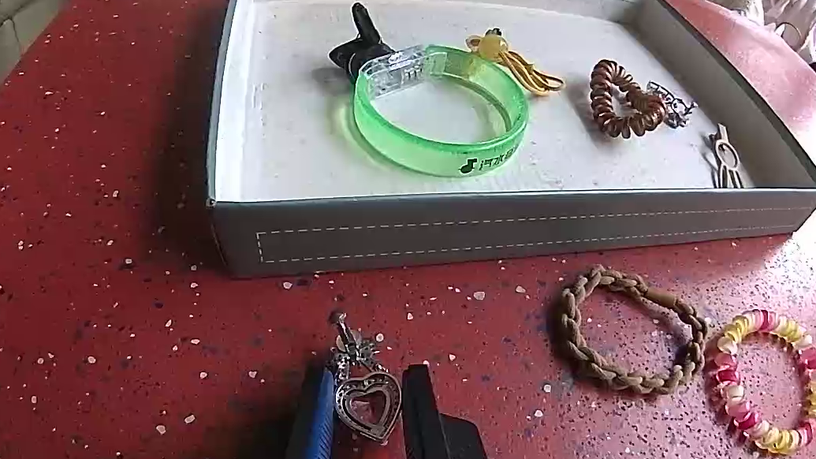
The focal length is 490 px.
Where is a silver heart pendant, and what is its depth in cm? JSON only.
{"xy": [370, 401], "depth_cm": 13.2}
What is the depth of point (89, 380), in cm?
13.2
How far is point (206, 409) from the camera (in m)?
0.131
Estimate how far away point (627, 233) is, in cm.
16.4
